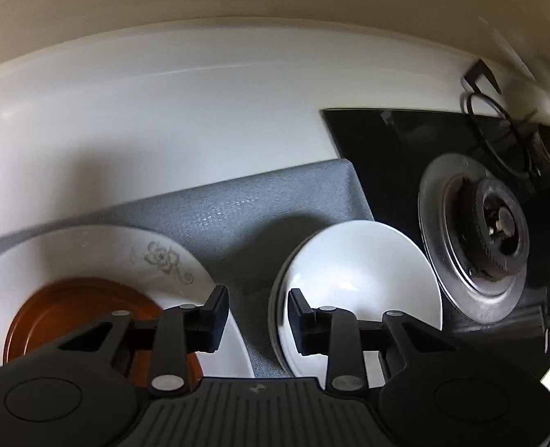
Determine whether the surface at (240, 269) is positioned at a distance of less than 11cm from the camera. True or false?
false
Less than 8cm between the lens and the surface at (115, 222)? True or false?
false
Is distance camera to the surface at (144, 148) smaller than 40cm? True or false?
true
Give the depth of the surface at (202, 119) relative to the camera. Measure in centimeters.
around 25.6cm
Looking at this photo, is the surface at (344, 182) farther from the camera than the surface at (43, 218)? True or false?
true
